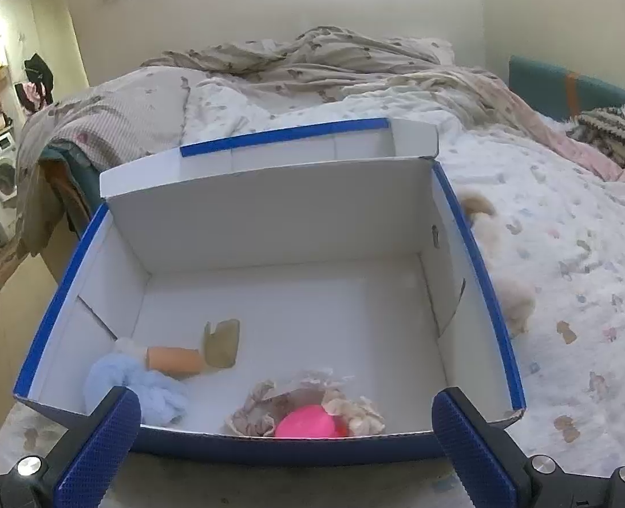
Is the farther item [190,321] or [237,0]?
[237,0]

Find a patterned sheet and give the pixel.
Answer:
[606,306]

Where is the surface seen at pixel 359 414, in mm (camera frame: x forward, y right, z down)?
(229, 34, 112)

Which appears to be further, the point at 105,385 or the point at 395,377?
the point at 395,377

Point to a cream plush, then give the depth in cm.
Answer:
(515, 295), 29.5 cm

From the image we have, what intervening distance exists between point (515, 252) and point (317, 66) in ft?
4.086

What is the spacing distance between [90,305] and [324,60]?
139.1 centimetres

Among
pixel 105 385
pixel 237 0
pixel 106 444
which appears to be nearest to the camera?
pixel 106 444

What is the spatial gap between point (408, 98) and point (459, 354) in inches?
36.29

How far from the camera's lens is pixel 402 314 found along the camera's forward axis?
0.329 meters

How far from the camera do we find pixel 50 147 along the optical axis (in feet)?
1.613

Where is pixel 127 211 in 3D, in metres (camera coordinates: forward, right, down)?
(0.336, -0.195, -0.050)

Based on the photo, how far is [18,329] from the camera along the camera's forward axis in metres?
1.158

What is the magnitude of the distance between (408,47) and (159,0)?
3.896ft

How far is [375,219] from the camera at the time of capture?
34.8 centimetres

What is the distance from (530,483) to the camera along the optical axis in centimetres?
5.4

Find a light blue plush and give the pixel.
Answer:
(131, 386)

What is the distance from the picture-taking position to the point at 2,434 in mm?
242

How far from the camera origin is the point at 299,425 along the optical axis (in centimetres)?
22.9

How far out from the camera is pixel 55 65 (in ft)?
8.144
